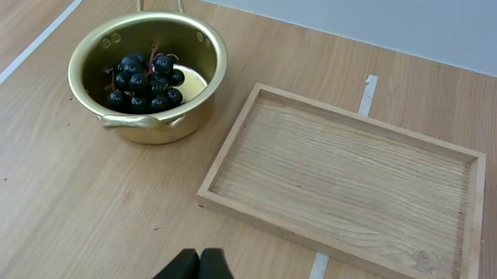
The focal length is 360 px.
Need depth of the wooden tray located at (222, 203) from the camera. 34.6 centimeters.
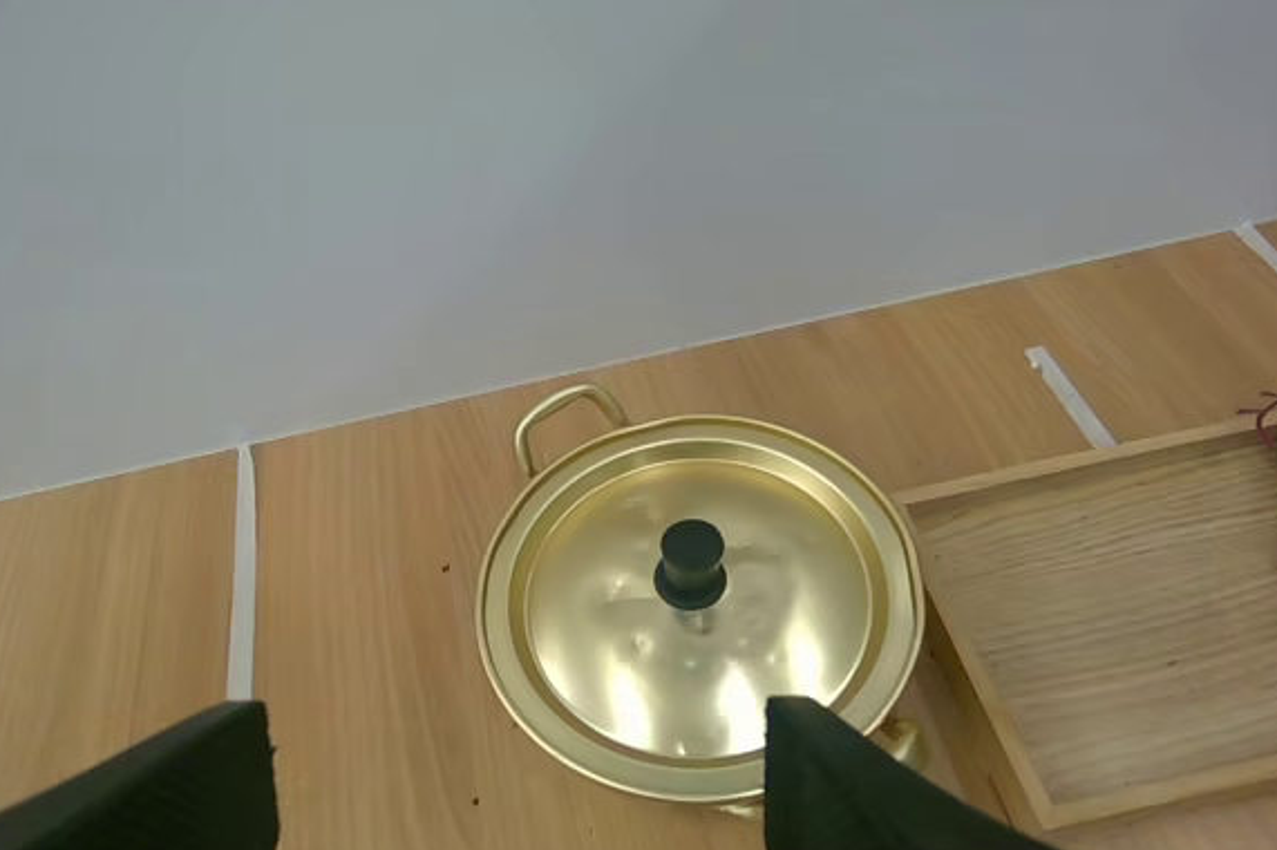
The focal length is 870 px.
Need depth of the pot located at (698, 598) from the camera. 32.7 centimeters.
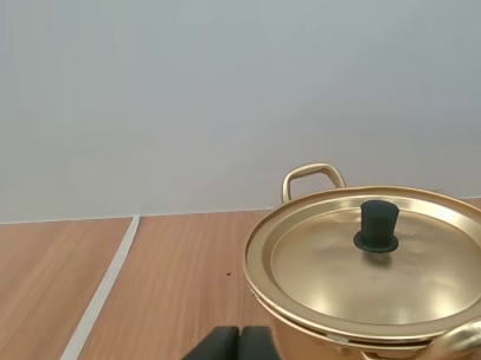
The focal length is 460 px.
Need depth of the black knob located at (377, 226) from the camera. 27.3 centimeters.
